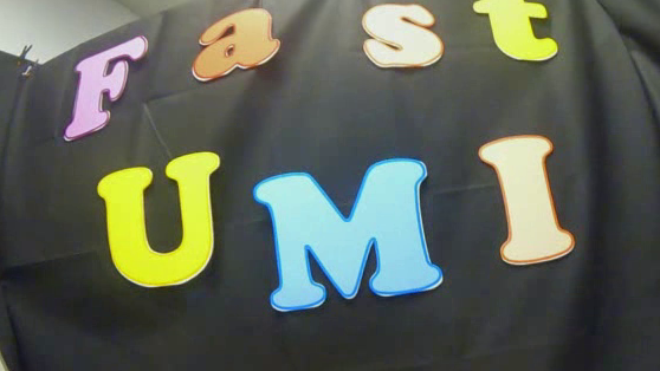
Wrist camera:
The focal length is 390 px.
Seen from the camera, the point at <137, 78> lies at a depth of 37 in.
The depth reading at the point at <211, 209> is 33 in.
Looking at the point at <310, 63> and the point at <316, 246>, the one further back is the point at <310, 63>.
